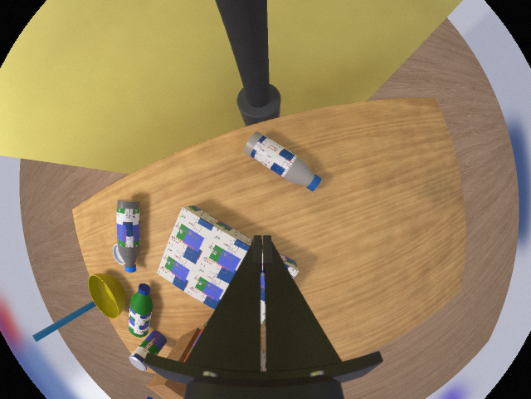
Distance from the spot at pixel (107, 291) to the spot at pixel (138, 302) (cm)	20.3 centimetres
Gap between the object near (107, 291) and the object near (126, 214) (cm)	8.5 centimetres
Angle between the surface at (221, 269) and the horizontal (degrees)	0 degrees
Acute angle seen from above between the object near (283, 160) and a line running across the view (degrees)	33 degrees
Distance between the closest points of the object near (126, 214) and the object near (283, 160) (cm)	25.9 centimetres
